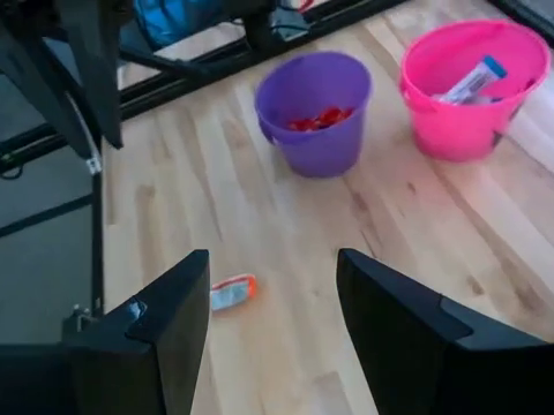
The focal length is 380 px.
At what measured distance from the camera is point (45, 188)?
1.99m

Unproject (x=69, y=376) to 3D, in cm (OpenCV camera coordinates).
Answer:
(-1.8, 1.5, 3.2)

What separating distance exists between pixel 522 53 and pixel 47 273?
1906mm

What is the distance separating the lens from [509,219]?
45.0 cm

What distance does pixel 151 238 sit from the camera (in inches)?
21.71

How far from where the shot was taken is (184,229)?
545 mm

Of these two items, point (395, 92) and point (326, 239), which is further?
point (395, 92)

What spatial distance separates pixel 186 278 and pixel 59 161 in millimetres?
2368

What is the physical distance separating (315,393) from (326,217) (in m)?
0.21

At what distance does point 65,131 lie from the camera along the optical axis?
15.3 cm

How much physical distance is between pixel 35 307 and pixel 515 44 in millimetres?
1902

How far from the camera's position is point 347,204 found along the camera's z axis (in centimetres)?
50.7

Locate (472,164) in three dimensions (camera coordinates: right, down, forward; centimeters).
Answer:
(24.9, -5.5, 49.8)

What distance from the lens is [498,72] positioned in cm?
48.9

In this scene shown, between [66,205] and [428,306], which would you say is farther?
[66,205]

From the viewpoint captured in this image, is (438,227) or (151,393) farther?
(438,227)

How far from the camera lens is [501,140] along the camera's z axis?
1.660 feet

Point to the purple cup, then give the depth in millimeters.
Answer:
(316, 113), 566 millimeters
